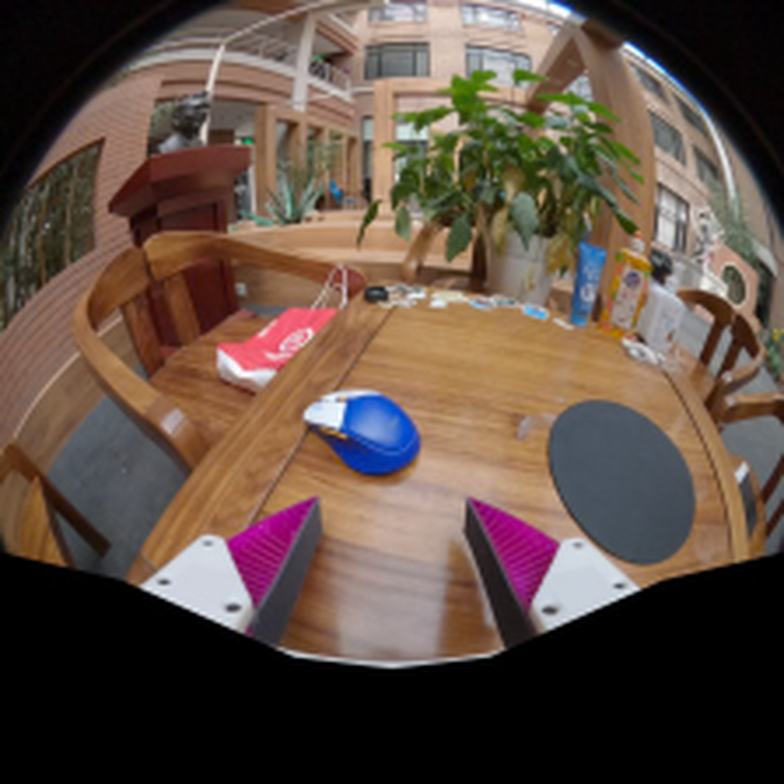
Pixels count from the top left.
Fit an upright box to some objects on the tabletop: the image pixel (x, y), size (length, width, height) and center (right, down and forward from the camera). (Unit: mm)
blue computer mouse: [376, 435]; [96, 54, 37]; [-25, 32, 254] mm

